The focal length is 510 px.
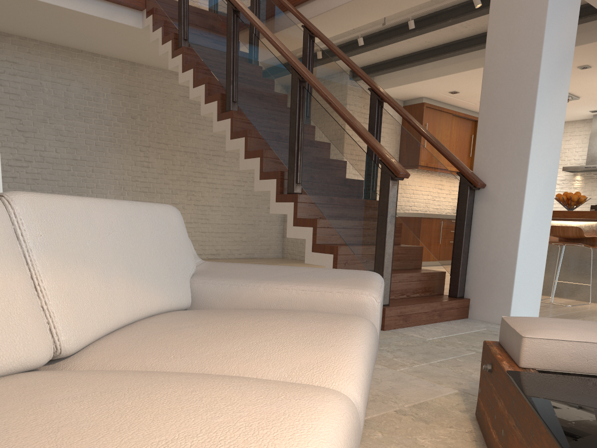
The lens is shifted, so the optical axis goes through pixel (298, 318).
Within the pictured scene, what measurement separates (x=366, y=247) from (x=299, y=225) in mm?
717

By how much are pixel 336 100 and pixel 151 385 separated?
11.1 ft

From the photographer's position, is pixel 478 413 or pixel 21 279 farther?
pixel 478 413

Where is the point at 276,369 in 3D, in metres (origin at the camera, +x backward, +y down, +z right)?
(-1.08, 0.11, -0.05)

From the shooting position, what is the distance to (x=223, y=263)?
216cm

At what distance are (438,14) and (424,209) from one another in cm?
287

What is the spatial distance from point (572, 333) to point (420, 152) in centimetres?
305

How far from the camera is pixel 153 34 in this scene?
581 cm

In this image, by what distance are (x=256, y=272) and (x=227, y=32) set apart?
3.62 metres

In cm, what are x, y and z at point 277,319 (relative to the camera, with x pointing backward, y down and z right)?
(-142, 0, -6)

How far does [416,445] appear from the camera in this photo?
1.68 metres

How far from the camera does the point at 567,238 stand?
4995mm

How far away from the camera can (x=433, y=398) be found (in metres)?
2.16

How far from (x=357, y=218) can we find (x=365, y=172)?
12.6 inches

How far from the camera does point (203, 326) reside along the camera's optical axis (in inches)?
53.1

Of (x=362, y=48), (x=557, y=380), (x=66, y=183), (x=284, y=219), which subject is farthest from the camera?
(x=284, y=219)

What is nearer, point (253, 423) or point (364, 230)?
point (253, 423)

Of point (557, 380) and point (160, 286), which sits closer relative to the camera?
point (557, 380)

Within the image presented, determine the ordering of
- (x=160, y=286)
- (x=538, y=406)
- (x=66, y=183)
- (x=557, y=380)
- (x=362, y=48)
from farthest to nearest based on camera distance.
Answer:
(x=66, y=183) > (x=362, y=48) > (x=160, y=286) > (x=557, y=380) > (x=538, y=406)

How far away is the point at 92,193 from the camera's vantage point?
7.34 m

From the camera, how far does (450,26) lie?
6.03 meters

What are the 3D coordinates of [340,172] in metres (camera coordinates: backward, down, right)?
(-3.72, -1.07, 0.31)

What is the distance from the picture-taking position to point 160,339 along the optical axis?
126cm
